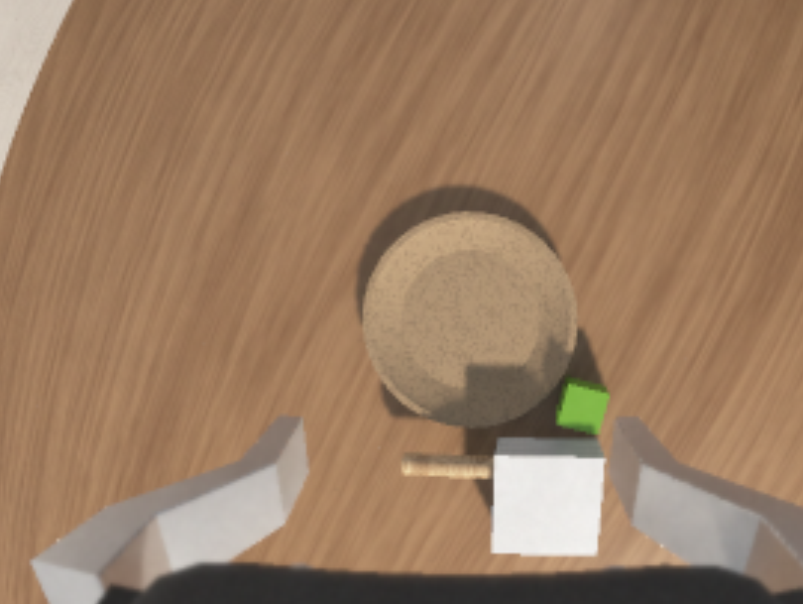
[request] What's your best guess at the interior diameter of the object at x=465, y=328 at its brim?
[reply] 13.9 cm
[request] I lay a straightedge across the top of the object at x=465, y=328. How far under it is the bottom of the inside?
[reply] 1.0 cm
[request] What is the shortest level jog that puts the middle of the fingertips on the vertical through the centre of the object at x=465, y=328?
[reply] 2.9 cm
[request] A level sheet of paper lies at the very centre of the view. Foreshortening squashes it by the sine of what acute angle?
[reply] 76°
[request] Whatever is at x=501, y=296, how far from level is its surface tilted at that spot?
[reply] 0°
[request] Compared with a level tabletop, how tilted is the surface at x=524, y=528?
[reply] 0°
